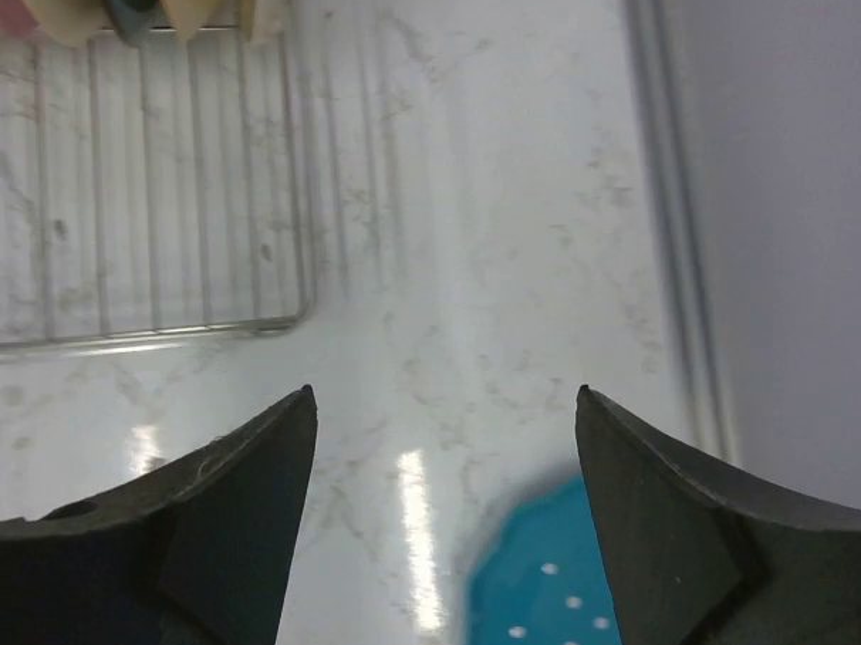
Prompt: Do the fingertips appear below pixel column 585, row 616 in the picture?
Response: no

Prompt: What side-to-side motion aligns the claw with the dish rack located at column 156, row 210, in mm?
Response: 187 mm left

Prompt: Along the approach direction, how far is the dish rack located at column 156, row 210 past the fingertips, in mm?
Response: 208 mm

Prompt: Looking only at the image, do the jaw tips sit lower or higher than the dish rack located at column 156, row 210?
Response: lower

